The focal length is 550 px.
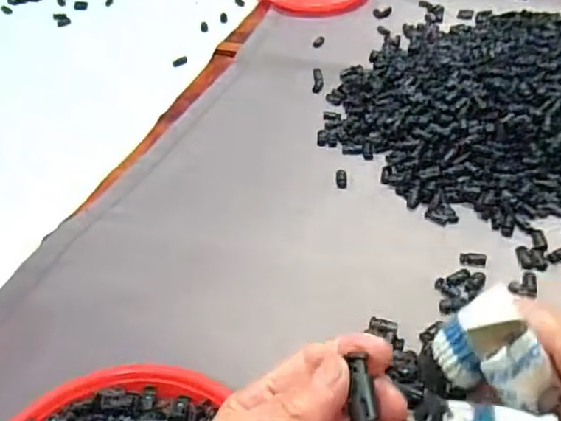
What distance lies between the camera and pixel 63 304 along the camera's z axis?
0.568 meters

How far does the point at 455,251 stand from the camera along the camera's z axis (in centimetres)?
63.9

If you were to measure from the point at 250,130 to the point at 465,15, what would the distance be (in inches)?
20.21

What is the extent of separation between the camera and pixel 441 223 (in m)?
0.672

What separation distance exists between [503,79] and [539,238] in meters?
0.257

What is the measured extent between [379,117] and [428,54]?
17.7 cm

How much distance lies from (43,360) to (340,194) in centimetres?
39.6

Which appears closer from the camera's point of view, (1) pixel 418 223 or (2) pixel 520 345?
(2) pixel 520 345

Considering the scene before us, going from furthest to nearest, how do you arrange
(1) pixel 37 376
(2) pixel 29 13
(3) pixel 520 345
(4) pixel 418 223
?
(2) pixel 29 13 > (4) pixel 418 223 > (1) pixel 37 376 > (3) pixel 520 345

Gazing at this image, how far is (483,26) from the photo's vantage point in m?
0.988

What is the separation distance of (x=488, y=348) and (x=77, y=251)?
518mm

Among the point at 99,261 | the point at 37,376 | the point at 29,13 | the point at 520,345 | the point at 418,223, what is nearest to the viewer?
the point at 520,345

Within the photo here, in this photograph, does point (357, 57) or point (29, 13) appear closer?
point (357, 57)

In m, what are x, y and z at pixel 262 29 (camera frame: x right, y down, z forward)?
(-0.036, -0.348, 1.047)

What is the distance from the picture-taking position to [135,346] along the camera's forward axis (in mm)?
581

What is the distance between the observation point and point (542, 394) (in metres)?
0.195

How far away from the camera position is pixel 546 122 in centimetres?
73.2

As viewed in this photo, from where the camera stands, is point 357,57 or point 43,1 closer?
point 357,57

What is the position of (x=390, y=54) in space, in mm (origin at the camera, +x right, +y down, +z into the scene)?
(185, -262, 929)

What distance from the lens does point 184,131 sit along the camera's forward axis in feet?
2.649

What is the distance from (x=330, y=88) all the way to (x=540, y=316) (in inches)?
29.11

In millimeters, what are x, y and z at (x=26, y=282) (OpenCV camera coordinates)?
(-274, 77, 588)

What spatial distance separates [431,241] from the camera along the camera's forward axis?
2.150 feet
